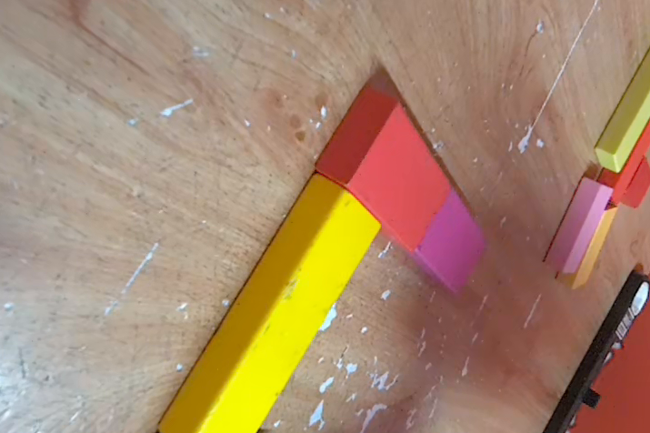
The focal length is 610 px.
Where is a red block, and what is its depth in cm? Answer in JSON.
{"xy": [377, 160], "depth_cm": 19.1}
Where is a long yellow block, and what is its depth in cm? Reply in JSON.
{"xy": [244, 368], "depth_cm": 18.5}
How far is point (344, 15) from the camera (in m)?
0.174
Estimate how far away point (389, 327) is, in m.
0.281
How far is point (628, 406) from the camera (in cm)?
81.1
